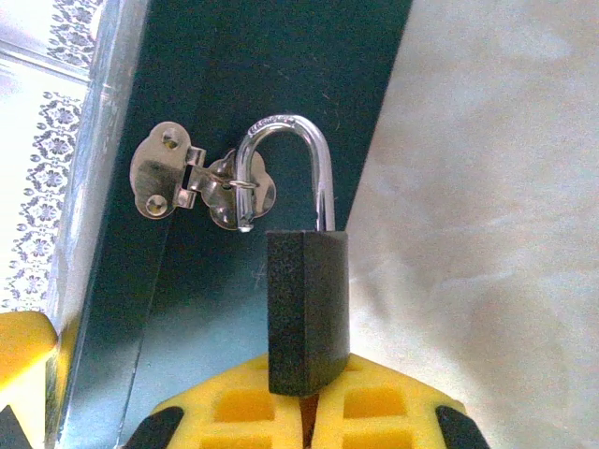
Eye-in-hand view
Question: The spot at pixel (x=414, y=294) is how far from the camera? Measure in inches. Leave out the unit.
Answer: 4

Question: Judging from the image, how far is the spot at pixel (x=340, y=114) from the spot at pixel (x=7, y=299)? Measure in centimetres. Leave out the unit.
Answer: 65

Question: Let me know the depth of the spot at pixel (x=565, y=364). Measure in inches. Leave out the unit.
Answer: 3

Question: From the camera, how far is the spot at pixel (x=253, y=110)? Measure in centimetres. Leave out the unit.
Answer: 10

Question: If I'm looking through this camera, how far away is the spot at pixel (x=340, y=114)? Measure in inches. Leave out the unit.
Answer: 5

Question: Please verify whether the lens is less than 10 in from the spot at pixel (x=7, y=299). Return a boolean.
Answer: false

